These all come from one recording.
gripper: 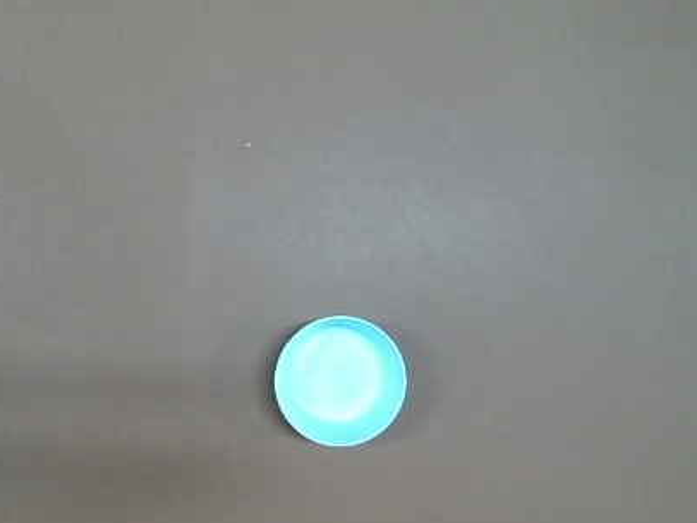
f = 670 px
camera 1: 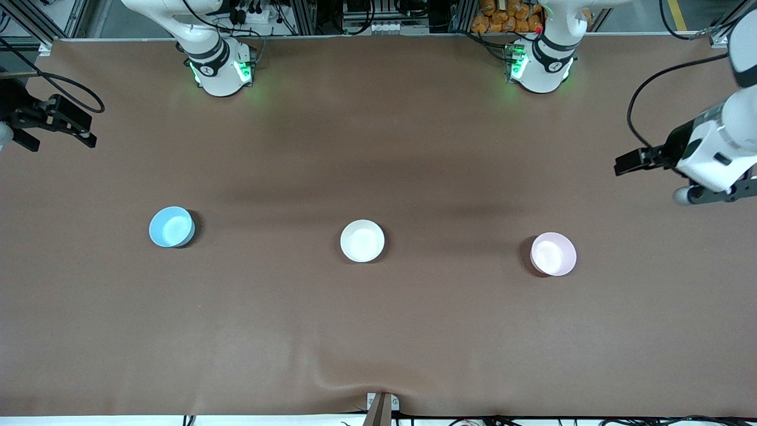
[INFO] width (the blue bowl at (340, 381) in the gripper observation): 12.5 cm
